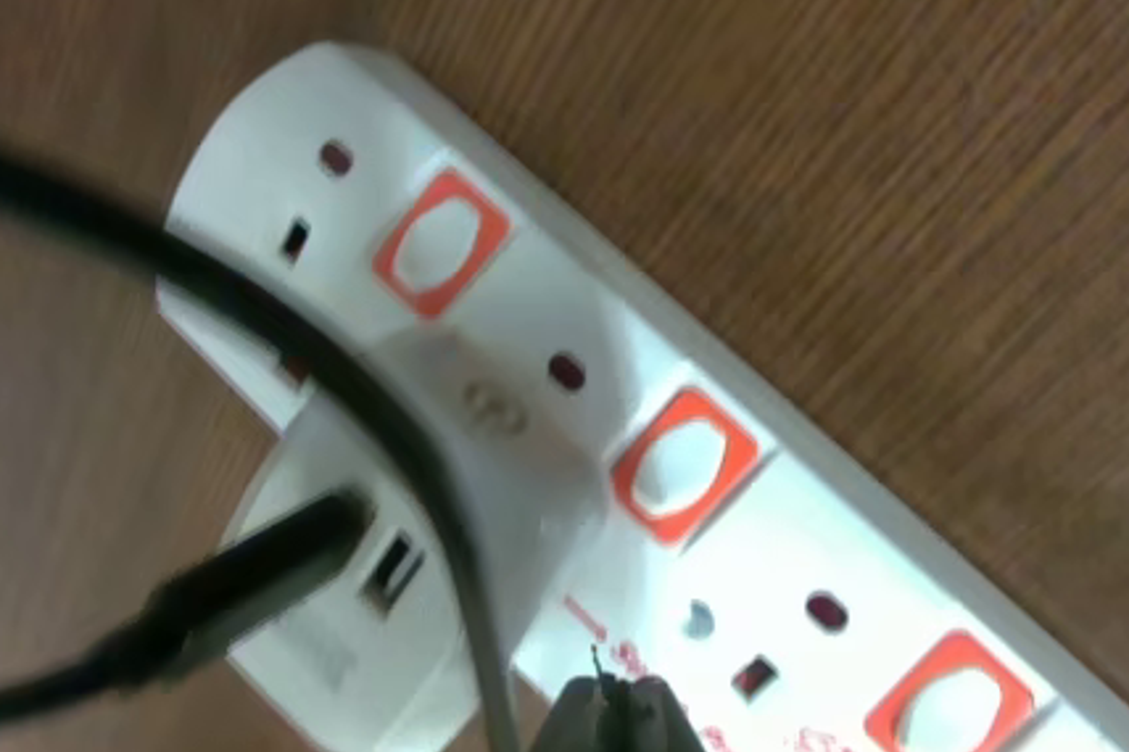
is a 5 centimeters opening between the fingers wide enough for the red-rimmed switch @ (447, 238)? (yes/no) Yes
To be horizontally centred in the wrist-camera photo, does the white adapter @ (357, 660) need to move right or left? Right
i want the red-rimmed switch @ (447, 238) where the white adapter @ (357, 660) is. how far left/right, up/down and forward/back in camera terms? Left: 0.9 centimeters, down: 6.4 centimeters, back: 1.8 centimeters
